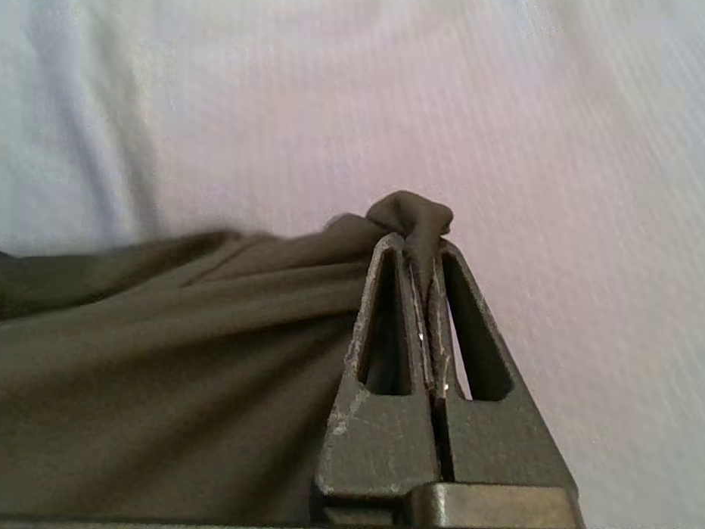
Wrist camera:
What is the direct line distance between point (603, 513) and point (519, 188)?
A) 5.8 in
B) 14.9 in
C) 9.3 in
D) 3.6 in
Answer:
A
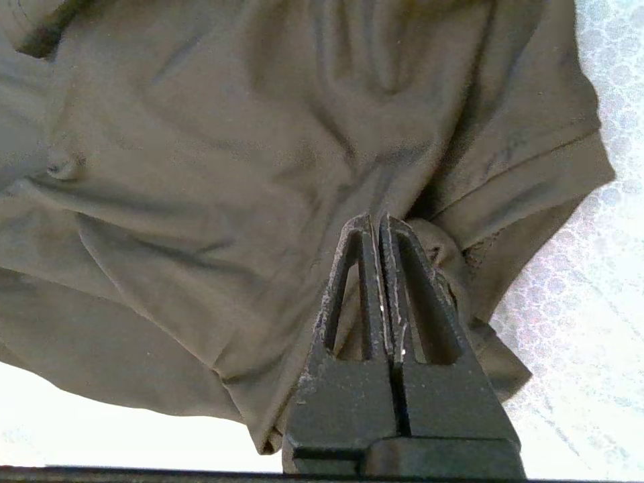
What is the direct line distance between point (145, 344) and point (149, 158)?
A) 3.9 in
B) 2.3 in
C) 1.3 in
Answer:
A
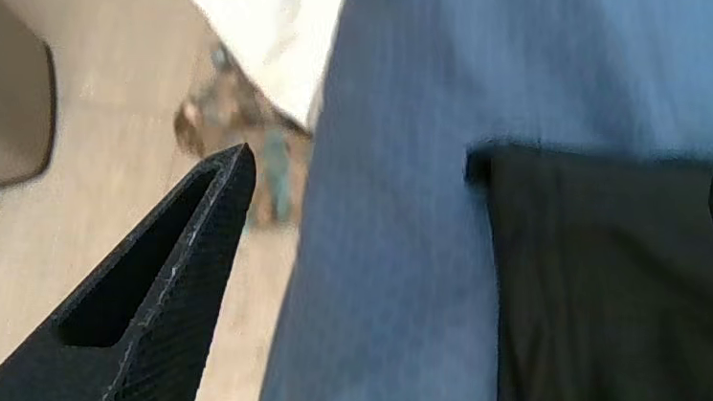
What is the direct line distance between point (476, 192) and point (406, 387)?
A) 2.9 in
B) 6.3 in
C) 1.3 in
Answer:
A
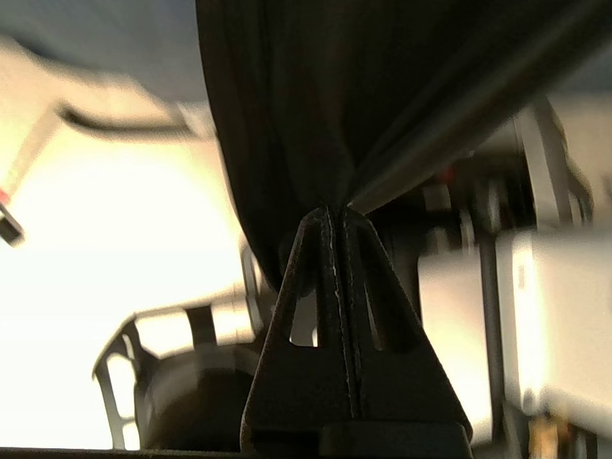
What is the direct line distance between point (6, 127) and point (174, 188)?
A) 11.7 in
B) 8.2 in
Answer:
A
